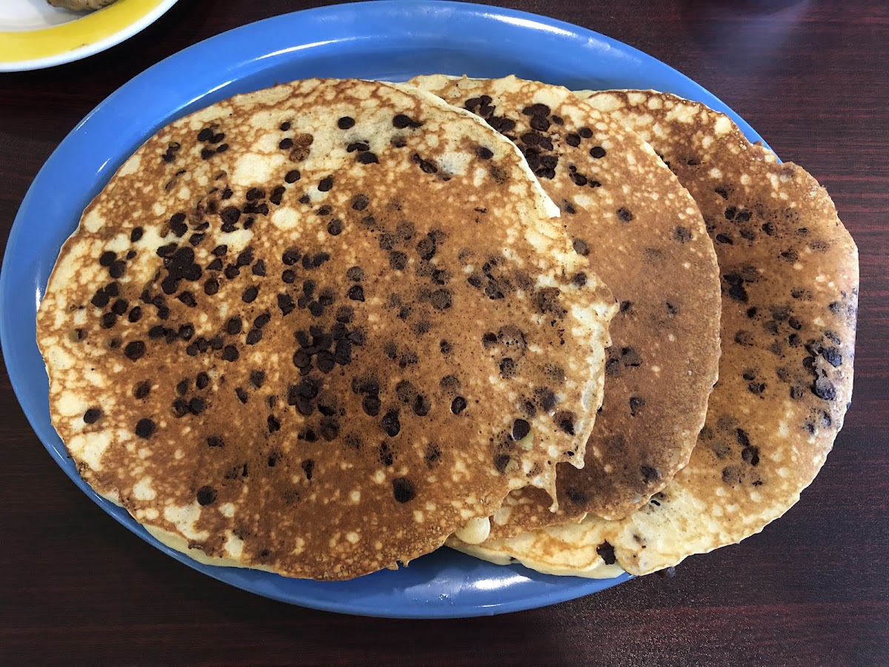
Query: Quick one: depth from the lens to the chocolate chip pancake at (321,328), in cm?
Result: 25.8 cm
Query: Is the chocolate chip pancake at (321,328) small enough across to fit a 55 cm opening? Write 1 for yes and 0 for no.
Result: 1
